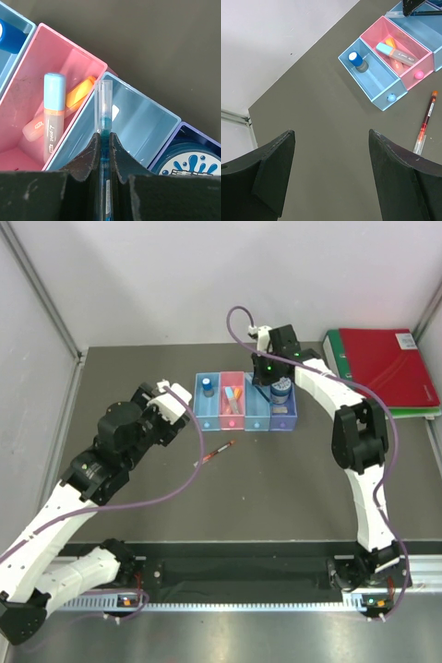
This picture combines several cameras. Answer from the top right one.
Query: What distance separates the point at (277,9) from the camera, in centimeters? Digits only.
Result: 50.6
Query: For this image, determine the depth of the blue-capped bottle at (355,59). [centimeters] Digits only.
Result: 44.9
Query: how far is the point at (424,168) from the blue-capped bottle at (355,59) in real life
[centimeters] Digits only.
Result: 40.6
